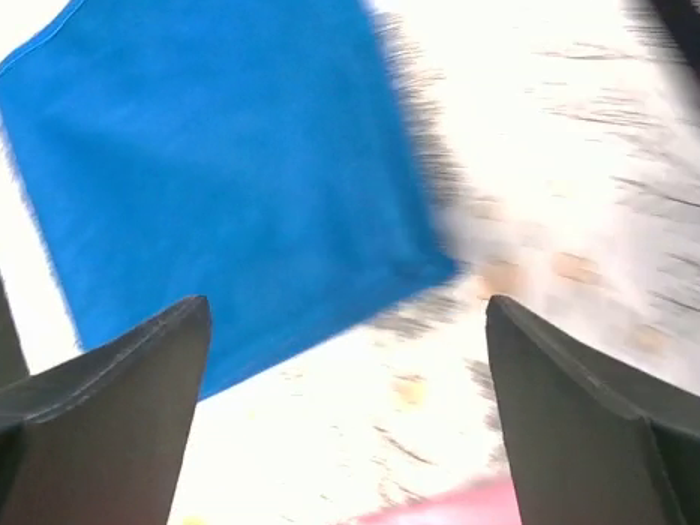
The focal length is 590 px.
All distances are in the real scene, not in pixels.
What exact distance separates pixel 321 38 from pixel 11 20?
0.267m

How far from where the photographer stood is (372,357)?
0.809ft

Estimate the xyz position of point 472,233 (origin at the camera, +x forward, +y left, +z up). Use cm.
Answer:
(21.8, -4.6, 1.1)

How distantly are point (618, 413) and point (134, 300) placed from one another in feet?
0.933

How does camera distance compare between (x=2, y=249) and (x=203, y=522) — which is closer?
(x=203, y=522)

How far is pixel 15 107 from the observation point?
36.8 cm

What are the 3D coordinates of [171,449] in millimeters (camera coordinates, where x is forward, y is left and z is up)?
(122, 36, -38)

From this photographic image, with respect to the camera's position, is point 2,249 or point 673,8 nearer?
point 673,8

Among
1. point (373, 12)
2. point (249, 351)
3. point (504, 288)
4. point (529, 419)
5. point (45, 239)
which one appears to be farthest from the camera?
point (45, 239)

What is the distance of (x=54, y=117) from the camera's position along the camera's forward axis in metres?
0.348

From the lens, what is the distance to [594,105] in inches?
7.56

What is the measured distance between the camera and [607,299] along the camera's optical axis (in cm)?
19.4

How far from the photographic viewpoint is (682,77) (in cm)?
17.7

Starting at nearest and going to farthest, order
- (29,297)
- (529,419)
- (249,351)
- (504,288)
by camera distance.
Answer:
(529,419) < (504,288) < (249,351) < (29,297)

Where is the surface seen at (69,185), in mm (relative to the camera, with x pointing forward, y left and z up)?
(343, 165, 45)

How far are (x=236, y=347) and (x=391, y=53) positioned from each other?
0.153 m

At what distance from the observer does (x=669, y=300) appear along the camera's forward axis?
185 mm

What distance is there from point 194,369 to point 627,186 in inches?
5.68

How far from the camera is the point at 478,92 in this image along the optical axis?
0.213m

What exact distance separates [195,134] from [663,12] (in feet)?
0.678

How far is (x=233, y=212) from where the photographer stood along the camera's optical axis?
27.8 cm

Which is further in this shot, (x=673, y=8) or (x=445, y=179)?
(x=445, y=179)

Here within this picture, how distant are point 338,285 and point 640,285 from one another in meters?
0.117
